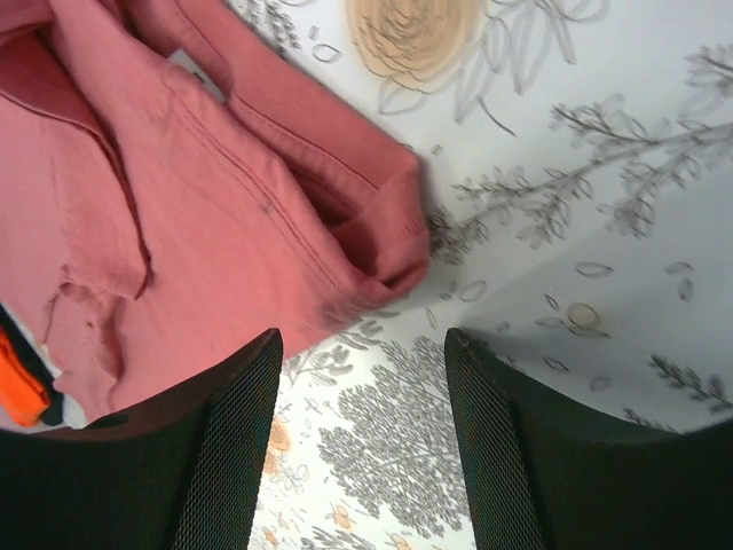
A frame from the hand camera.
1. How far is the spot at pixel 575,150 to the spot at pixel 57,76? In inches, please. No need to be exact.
about 9 inches
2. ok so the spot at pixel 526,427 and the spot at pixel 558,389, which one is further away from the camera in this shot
the spot at pixel 558,389
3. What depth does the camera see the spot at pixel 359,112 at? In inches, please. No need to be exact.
about 5 inches
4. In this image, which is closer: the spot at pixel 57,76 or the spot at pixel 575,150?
the spot at pixel 575,150
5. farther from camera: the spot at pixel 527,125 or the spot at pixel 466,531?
the spot at pixel 466,531
